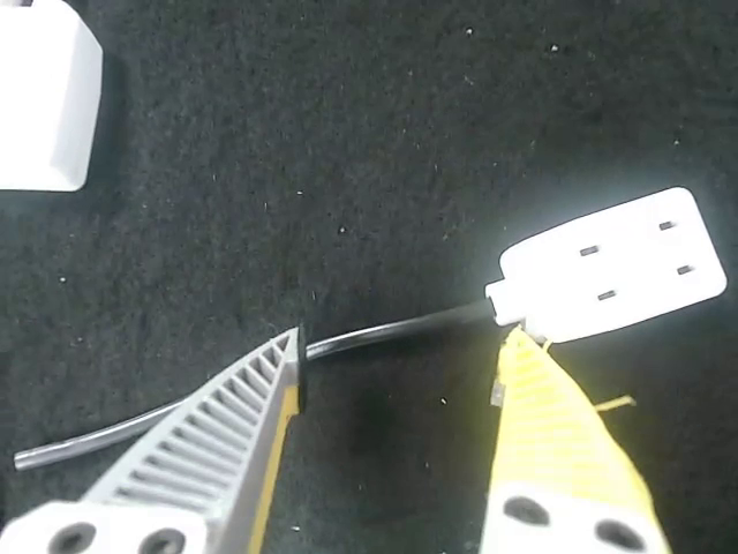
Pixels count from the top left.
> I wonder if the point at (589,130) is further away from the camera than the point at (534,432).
yep
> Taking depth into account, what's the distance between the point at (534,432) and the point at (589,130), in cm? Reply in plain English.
Somewhere around 11.0 centimeters.
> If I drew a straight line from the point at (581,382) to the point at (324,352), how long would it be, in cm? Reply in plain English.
About 7.3 centimeters apart.
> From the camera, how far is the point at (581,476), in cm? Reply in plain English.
Close to 8.2 centimeters.
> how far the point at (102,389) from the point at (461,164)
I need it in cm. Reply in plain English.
About 12.5 centimeters.
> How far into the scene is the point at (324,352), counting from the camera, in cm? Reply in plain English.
Somewhere near 14.8 centimeters.
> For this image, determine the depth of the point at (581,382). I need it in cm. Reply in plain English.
14.9 centimeters, roughly.
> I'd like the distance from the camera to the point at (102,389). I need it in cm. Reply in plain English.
Maybe 14.9 centimeters.
